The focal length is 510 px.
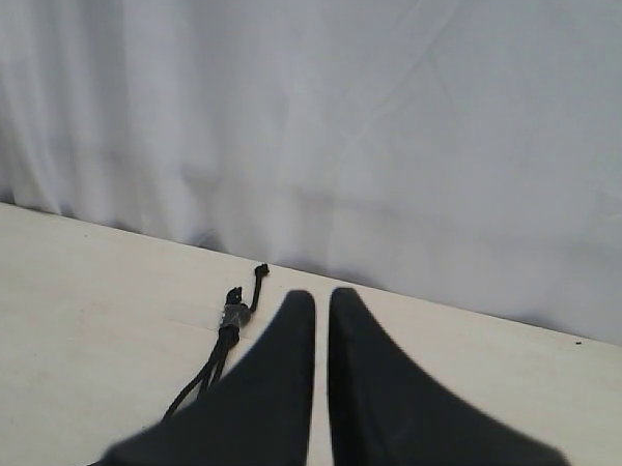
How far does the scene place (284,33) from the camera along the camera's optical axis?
521mm

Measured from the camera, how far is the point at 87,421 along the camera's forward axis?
0.482 m

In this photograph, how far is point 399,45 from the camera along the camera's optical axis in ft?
1.630

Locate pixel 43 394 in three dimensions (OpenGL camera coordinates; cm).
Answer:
(-25.8, -15.5, -50.3)

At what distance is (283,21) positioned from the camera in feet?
1.687

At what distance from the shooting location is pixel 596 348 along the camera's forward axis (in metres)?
0.606

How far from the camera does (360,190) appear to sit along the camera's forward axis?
0.600 m

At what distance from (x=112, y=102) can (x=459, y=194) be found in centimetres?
43.1

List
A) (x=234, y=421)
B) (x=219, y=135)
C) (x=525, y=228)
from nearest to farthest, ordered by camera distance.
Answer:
(x=234, y=421)
(x=525, y=228)
(x=219, y=135)

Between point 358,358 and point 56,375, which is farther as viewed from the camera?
point 56,375

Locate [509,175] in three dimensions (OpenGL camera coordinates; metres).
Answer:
(0.208, 0.061, -0.539)

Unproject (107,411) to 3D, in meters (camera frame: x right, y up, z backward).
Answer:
(-0.192, -0.168, -0.493)

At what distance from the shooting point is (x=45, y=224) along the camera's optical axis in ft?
2.402

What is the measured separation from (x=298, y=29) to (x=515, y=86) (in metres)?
0.222

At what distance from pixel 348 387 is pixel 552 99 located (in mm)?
487

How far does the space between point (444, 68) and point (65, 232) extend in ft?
1.797

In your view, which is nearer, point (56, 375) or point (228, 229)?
point (56, 375)

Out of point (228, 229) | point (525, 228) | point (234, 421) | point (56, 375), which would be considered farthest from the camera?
point (228, 229)

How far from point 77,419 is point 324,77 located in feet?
1.354

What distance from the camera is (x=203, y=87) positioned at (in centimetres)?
58.2

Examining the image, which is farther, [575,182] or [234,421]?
[575,182]

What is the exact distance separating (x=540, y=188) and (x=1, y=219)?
0.713 meters

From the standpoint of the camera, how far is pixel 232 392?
0.073 m
